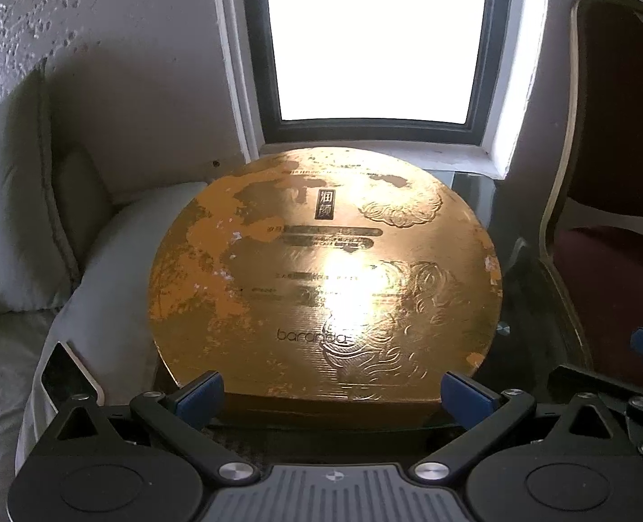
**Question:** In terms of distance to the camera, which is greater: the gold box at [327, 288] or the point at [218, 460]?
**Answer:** gold box at [327, 288]

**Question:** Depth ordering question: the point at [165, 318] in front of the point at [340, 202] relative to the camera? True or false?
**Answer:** True

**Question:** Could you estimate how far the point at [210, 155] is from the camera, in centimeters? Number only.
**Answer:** 60.6

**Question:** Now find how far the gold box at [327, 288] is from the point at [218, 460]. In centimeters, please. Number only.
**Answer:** 24.4

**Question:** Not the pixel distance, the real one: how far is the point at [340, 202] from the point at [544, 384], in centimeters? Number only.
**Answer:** 33.4

